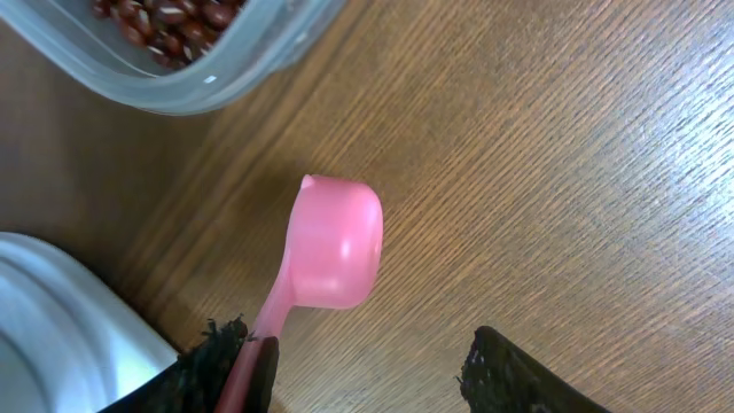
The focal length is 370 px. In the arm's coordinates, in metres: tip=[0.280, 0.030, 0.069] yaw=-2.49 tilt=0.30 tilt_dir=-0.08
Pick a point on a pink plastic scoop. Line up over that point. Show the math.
Pink plastic scoop: pixel (325, 263)
Going straight down, the gripper lands at: (403, 243)
Offset right in the picture ≈ -0.023 m
Offset up in the picture ≈ 0.006 m (measured parallel to the ground, though from here the point appears below the landing spot)
Picture right, in the arm's axes = (cos(yaw), sin(yaw)) = (cos(-2.49), sin(-2.49)) = (-0.795, -0.606)
Picture up, in the arm's axes = (-sin(yaw), cos(yaw)) = (0.606, -0.795)
Move = offset right × picture right + offset up × picture up = -0.023 × (-0.795, -0.606) + 0.006 × (0.606, -0.795) = (0.022, 0.009) m
Goal = tip + move = (0.280, 0.030) + (0.022, 0.009) = (0.302, 0.039) m
Distance to move = √(0.022² + 0.009²) = 0.024 m
Lined up before moving (within 0.02 m)? 0.024 ≥ 0.02, so no
